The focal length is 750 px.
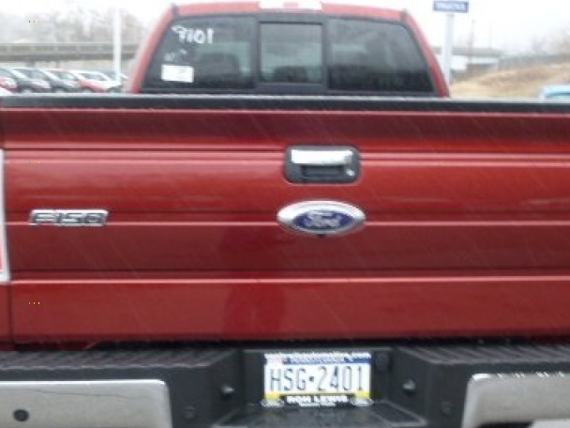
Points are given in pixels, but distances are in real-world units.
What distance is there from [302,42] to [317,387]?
261 centimetres

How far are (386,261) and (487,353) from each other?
0.49m

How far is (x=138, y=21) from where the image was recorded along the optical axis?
52430 mm

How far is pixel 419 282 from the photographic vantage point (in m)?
2.52

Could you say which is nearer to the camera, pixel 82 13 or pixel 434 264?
pixel 434 264

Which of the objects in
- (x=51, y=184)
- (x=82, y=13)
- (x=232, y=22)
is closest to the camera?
(x=51, y=184)

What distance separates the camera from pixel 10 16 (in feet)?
102

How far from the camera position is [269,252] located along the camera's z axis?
97.0 inches

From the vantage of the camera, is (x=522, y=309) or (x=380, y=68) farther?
(x=380, y=68)

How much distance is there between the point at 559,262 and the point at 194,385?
1295 mm

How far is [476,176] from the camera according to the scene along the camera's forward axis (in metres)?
2.47

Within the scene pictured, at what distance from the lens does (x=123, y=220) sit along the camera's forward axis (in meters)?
2.41

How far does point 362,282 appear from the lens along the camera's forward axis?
2.51 m

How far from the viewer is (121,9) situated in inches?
1581

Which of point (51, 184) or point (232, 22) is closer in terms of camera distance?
point (51, 184)

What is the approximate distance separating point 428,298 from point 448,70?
11.1m

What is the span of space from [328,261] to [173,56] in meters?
2.51

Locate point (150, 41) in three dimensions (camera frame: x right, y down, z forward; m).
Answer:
(-0.82, -1.05, 4.60)

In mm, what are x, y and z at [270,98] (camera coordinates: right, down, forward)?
(-47, -376, 2431)

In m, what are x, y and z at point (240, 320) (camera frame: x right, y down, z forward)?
(-0.15, 0.35, 2.52)

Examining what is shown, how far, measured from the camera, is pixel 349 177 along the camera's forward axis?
2447mm

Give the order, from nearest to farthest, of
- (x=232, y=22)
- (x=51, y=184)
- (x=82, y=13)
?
(x=51, y=184)
(x=232, y=22)
(x=82, y=13)

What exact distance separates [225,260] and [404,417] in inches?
32.0
